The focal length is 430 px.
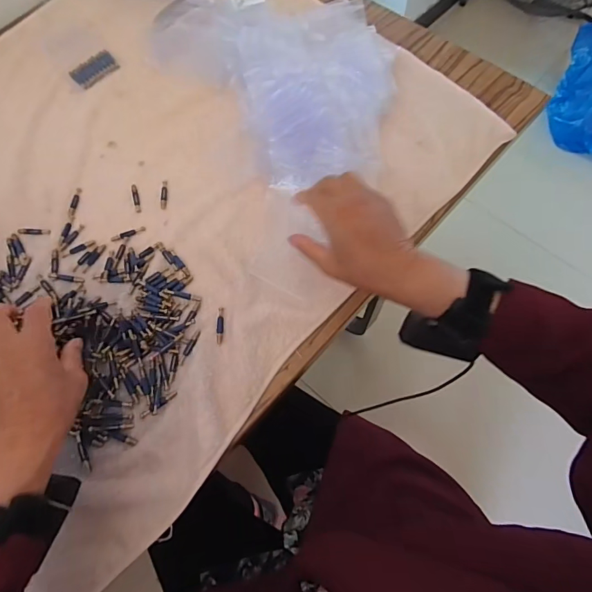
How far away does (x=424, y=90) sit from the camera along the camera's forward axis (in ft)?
1.849

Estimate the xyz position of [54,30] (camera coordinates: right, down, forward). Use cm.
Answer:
(-35.9, -39.4, 63.7)

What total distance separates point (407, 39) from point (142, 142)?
0.392 metres

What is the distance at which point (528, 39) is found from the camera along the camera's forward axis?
181.9 cm

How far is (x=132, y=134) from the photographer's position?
56.0 cm

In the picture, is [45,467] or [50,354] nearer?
[45,467]

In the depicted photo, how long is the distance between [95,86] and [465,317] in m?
0.568

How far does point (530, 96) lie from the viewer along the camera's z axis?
1.842ft

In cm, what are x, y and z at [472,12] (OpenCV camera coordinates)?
(74.0, -119.3, 180.5)

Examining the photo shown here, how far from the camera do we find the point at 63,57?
61.5 cm

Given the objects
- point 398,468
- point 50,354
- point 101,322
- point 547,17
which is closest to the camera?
point 50,354

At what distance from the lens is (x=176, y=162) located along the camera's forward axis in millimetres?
539

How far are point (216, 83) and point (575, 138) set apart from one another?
4.286 ft

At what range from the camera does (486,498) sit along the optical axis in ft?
4.018

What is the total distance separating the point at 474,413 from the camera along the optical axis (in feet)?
4.036

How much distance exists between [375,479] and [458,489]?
11.7cm

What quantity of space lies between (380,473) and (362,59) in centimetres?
51.9

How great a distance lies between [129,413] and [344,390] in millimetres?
815

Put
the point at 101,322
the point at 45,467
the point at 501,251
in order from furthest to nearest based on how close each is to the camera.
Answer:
1. the point at 501,251
2. the point at 101,322
3. the point at 45,467

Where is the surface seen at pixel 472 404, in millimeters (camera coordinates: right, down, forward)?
(506, 310, 1229)

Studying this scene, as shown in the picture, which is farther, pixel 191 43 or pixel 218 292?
pixel 191 43

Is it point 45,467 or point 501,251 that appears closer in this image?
point 45,467

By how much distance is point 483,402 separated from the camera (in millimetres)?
1210
